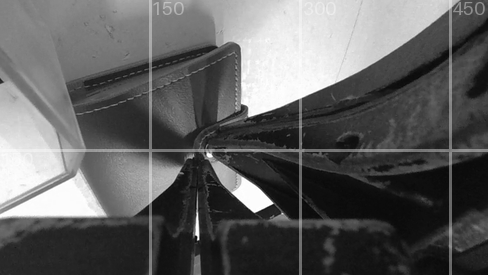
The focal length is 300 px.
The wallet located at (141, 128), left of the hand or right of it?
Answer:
left
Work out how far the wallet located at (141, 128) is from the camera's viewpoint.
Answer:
125 mm
